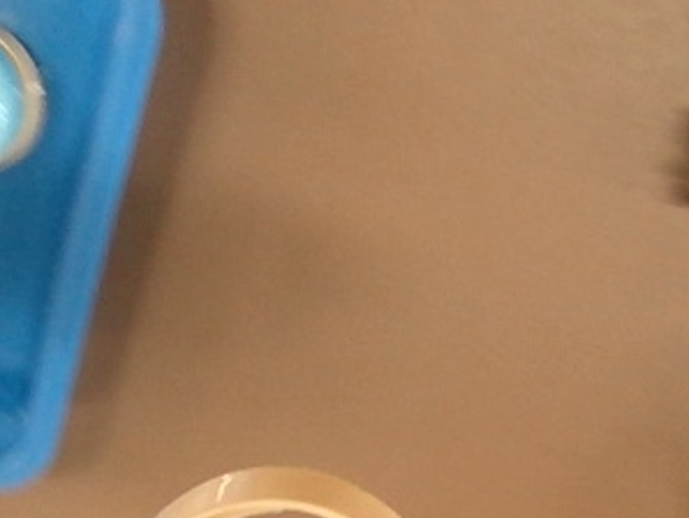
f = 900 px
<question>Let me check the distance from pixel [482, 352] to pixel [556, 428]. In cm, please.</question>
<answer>Close to 5.2 cm.</answer>
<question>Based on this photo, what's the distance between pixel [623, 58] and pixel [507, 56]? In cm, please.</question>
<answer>The distance is about 4.6 cm.</answer>
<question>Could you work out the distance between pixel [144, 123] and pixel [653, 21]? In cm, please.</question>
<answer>I get 21.3 cm.</answer>
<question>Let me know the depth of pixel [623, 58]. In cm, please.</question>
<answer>Roughly 36.8 cm from the viewpoint.</answer>
